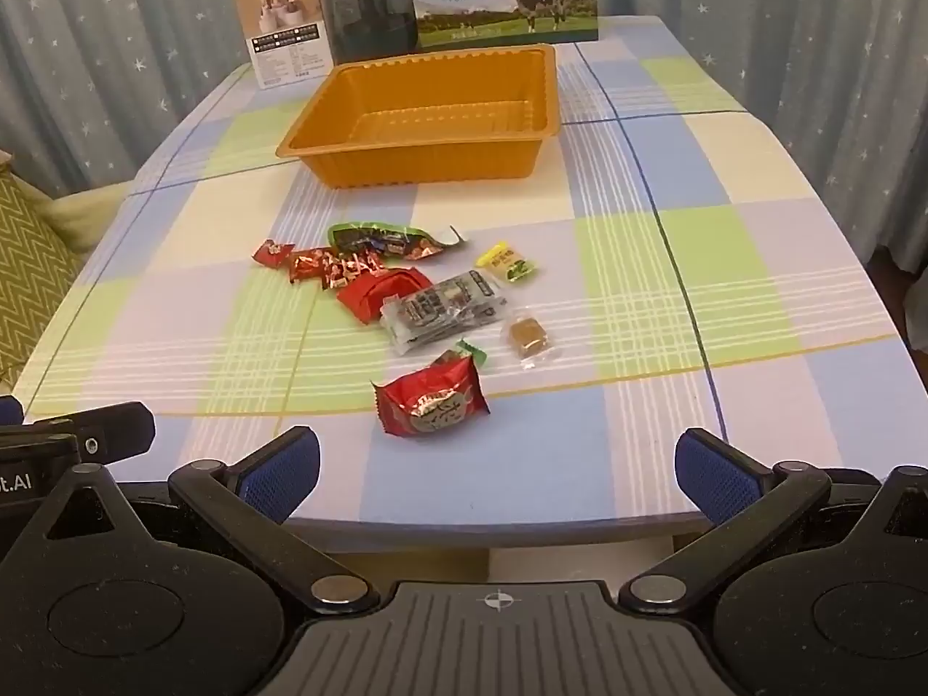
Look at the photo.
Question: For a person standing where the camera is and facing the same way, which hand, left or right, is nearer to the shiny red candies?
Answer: left

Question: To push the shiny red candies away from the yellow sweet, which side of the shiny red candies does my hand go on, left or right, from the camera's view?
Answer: right

